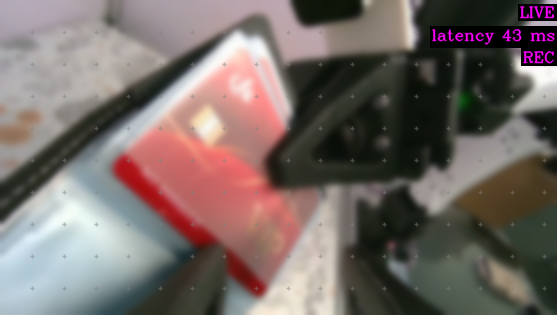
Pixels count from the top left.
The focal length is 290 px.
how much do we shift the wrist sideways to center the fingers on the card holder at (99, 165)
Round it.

4 centimetres to the left

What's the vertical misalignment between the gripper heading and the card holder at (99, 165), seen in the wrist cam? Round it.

4 centimetres up

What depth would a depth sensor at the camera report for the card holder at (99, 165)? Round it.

7 centimetres

